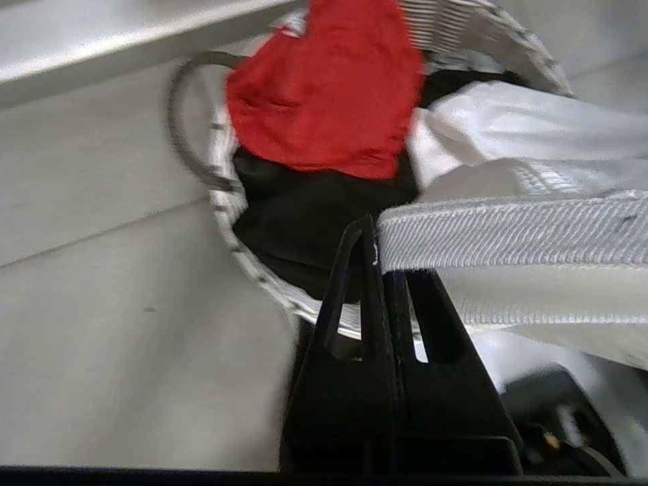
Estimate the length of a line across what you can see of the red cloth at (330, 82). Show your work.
Real span ≈ 18.0 cm
Endpoints: (233, 71), (417, 93)
Span in pixels = √((417 - 233)² + (93 - 71)²) = 185 px
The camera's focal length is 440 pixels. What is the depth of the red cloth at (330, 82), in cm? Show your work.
Distance from the camera = focal length · real span / span in pixels = 440 · 18.0 / 185 = 42.8 cm
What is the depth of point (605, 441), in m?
0.54
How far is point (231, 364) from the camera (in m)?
0.75
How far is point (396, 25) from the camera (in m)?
0.41
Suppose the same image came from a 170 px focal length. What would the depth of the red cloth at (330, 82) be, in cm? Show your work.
Distance from the camera = focal length · real span / span in pixels = 170 · 18.0 / 185 = 16.5 cm
